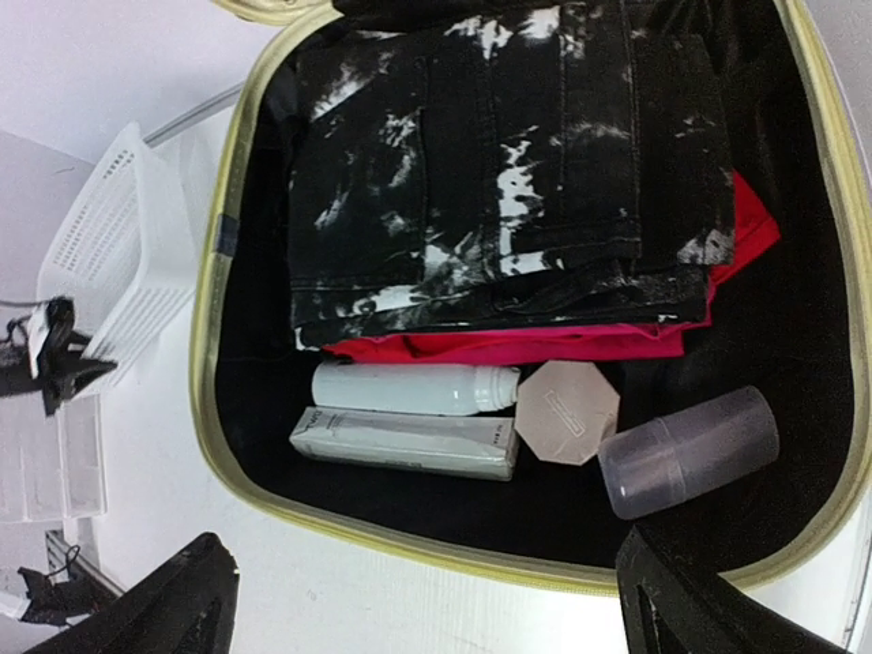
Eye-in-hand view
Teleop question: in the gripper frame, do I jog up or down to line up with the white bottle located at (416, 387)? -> Shift down.
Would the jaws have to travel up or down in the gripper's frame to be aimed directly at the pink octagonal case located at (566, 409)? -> Move down.
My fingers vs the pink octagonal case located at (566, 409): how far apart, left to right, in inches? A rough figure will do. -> Best guess: 3 inches to the right.
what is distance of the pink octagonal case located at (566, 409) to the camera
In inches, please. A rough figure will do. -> Close to 11 inches.
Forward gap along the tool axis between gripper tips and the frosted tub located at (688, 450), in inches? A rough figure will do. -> The frosted tub located at (688, 450): 4 inches.
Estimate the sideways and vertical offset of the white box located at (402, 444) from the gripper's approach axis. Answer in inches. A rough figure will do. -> It's 1 inch to the left and 4 inches down in the gripper's frame.
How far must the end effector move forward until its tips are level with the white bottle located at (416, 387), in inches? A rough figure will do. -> 8 inches or so.
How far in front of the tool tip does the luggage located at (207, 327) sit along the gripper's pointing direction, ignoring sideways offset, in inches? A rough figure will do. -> Estimated 9 inches.
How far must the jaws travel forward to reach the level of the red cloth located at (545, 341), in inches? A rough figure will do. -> Still 7 inches.
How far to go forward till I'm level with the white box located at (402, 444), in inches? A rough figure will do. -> 7 inches.
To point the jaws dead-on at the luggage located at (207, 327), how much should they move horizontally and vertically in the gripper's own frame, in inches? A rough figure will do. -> The alignment correction needed for the luggage located at (207, 327) in gripper coordinates is 6 inches to the left and 2 inches down.
